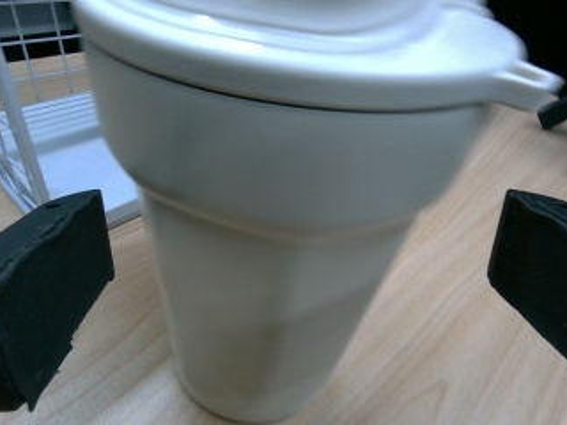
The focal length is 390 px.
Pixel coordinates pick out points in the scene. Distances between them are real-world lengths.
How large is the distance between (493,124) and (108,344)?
41.8cm

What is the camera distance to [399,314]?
0.651 feet

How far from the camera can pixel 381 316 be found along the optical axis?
0.20 m

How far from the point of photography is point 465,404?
165 mm

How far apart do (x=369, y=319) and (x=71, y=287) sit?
153 mm

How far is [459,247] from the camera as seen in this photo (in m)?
0.25

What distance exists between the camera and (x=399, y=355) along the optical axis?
18.0 centimetres

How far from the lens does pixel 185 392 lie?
6.07 inches

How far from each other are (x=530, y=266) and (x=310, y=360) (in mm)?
76

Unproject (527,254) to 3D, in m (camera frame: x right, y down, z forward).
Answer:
(0.048, 0.008, 0.076)

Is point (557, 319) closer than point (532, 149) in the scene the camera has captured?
Yes

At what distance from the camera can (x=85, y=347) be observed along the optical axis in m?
0.16

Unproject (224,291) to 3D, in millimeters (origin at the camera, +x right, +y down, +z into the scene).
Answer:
(-16, 21, 100)

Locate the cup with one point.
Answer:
(287, 266)

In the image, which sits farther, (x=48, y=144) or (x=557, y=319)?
(x=48, y=144)

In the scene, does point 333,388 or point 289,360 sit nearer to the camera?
point 289,360

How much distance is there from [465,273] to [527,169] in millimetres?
175

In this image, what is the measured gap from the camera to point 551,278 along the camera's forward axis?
0.07m
